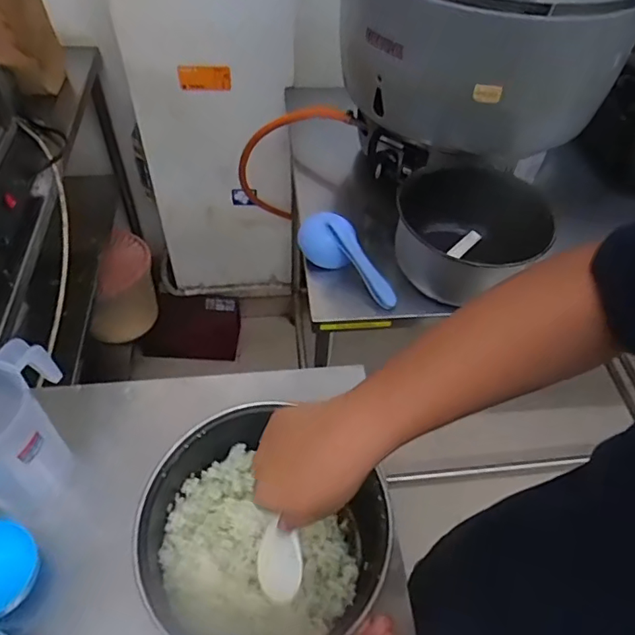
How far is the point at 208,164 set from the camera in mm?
1419

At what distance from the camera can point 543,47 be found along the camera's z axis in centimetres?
70.1

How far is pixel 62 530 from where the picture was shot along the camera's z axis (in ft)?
2.07

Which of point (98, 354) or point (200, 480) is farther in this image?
point (98, 354)

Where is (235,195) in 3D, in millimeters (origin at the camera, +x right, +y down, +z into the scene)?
(-233, -347, 1503)

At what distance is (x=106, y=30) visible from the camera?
1.29m

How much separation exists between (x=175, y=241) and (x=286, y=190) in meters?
0.42

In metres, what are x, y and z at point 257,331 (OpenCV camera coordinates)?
(-0.215, 0.048, 1.890)

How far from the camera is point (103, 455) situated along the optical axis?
694 mm

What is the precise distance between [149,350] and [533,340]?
61.33 inches

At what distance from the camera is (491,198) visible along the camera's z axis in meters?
0.86

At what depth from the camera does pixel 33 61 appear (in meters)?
1.11

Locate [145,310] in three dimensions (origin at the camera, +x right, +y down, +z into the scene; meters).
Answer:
(-0.555, -0.023, 1.721)

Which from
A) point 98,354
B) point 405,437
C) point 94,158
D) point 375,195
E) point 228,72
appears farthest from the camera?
point 98,354

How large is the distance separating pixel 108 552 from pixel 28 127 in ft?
2.88

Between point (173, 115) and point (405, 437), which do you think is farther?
point (173, 115)

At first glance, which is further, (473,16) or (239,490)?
(473,16)

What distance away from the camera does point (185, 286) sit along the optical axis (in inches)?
70.19

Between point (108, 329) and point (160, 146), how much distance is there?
0.62 metres

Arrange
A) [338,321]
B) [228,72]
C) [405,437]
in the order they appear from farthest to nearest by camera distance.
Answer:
[228,72] > [338,321] > [405,437]

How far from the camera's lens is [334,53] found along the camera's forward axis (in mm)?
1170

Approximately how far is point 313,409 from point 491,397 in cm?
13.6

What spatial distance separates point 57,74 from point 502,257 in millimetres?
1059
